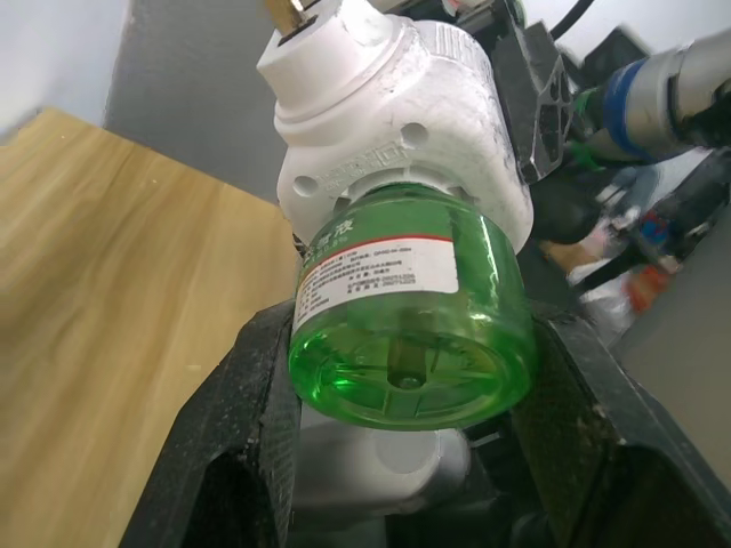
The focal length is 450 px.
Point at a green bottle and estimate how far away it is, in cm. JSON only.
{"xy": [412, 331], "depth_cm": 6.4}
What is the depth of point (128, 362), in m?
0.341
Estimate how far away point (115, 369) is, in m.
0.333
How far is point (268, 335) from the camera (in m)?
0.072
